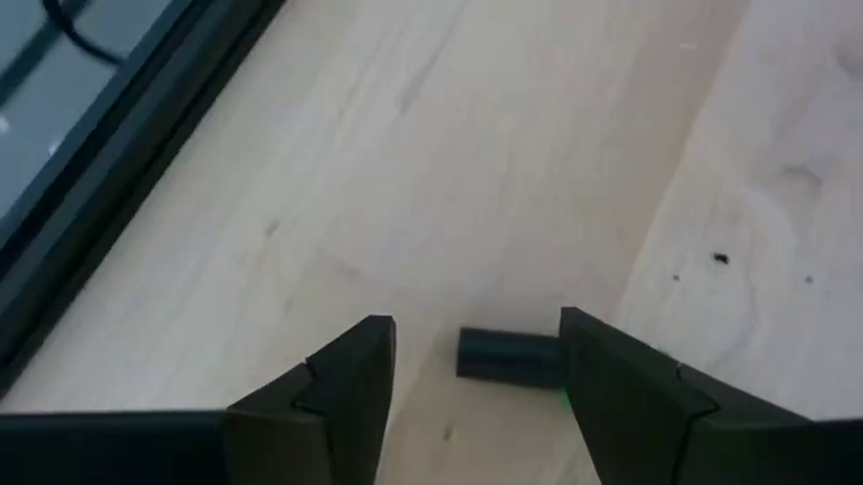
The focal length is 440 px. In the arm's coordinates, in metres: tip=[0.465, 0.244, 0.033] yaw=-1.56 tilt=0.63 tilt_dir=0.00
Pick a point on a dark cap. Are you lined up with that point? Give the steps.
Dark cap: at (507, 353)
Going straight down, the gripper lands at: (468, 331)
Gap right in the image ~ 0.011 m
Gap up in the image ~ -0.007 m
Image right, in the arm's axes = (cos(yaw), sin(yaw)) = (cos(-1.56), sin(-1.56)) = (0.011, -1.000)
Image up, in the arm's axes = (-sin(yaw), cos(yaw)) = (1.000, 0.011)
Move = gap right * image right + gap up * image up = 0.011 * (0.011, -1.000) + (-0.007) * (1.000, 0.011) = (-0.007, -0.011) m
Target = tip + move = (0.465, 0.244) + (-0.007, -0.011) = (0.458, 0.233) m
Distance to move = sqrt((-0.007)**2 + (-0.011)**2) = 0.013 m
Lined up (within 0.02 m)? 0.013 < 0.02, so yes
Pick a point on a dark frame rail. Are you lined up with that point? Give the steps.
Dark frame rail: at (81, 202)
Going straight down, the gripper lands at: (468, 331)
Gap right in the image ~ -0.120 m
Gap up in the image ~ 0.039 m
Image right, in the arm's axes = (cos(yaw), sin(yaw)) = (cos(-1.56), sin(-1.56)) = (0.011, -1.000)
Image up, in the arm's axes = (-sin(yaw), cos(yaw)) = (1.000, 0.011)
Move = gap right * image right + gap up * image up = -0.120 * (0.011, -1.000) + 0.039 * (1.000, 0.011) = (0.038, 0.120) m
Target = tip + move = (0.465, 0.244) + (0.038, 0.120) = (0.503, 0.364) m
Distance to move = sqrt(0.038**2 + 0.120**2) = 0.126 m
Lined up (within 0.02 m)? 0.126 >= 0.02, so no
